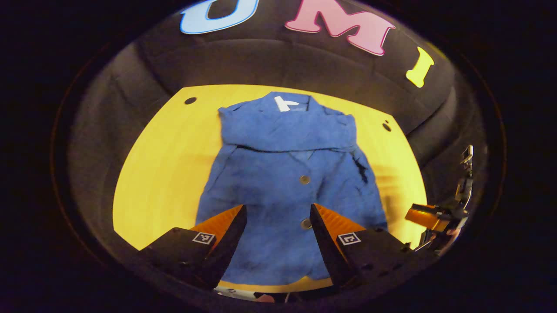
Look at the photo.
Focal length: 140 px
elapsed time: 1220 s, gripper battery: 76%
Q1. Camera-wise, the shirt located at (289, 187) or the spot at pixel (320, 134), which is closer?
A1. The shirt located at (289, 187).

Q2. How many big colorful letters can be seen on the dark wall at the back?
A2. Three letters

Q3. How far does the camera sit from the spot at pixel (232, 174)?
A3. 28.1 centimeters.

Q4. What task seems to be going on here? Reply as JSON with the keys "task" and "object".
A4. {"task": "folding", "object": "blue garment"}

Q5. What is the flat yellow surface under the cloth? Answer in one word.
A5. Table

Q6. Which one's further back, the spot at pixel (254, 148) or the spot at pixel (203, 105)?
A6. The spot at pixel (203, 105).

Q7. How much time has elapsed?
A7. The elapsed time is 1220 s.

